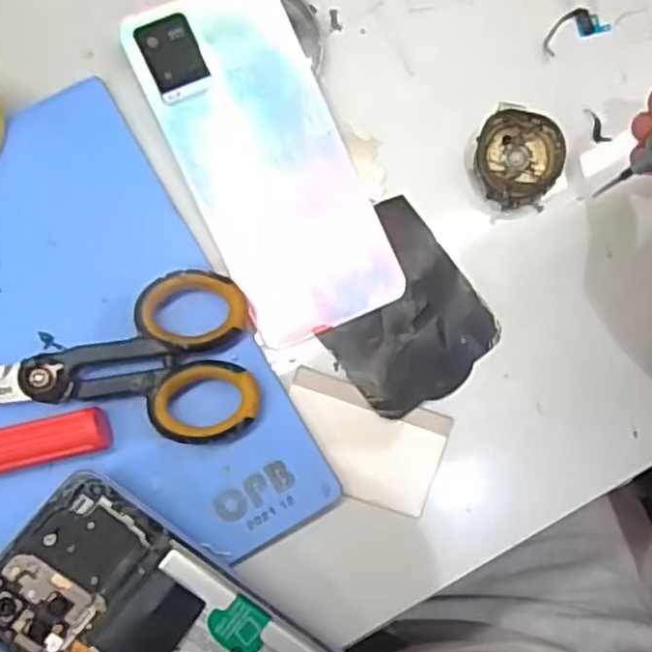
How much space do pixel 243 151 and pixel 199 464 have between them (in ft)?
0.480

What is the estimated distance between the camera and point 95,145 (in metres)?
0.356

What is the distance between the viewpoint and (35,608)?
29.5cm

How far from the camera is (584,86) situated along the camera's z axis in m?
0.361

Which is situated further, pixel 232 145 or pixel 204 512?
pixel 232 145

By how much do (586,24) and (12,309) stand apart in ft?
1.006

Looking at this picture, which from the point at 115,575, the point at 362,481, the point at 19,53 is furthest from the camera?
the point at 19,53

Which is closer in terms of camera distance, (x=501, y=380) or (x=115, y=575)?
(x=115, y=575)

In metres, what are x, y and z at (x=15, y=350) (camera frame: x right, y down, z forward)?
(-0.133, 0.014, 0.339)

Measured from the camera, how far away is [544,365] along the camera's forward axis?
338 mm

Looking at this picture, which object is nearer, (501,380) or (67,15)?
(501,380)

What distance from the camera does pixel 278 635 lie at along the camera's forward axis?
0.303 meters

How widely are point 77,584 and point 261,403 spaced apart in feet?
0.344

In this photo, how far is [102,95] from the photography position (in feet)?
1.192

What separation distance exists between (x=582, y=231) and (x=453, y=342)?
86 mm

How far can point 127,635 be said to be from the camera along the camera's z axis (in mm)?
292

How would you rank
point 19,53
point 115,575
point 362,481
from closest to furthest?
point 115,575, point 362,481, point 19,53

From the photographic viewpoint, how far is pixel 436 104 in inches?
14.24

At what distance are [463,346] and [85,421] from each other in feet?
0.559

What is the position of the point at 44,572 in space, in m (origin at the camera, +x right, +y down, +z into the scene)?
(-0.112, 0.102, 0.300)

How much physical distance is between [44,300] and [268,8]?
16.7cm

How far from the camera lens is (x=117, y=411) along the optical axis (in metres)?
0.329

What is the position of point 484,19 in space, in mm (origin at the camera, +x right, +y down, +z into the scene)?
(81, -149, 368)
